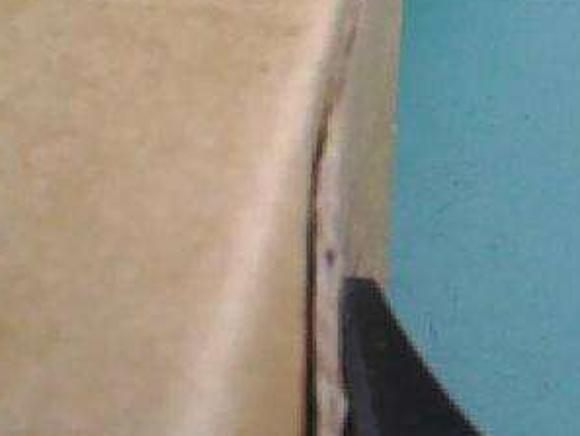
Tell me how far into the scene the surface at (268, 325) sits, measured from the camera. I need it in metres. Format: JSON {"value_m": 0.080}
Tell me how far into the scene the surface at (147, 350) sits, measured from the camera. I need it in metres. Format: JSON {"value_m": 0.069}
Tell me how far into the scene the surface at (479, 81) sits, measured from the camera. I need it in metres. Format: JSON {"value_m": 0.379}
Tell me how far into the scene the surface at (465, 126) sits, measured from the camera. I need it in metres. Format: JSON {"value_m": 0.371}
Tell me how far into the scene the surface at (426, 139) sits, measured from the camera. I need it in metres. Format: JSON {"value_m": 0.368}
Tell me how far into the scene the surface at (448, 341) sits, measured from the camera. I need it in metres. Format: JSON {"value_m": 0.337}
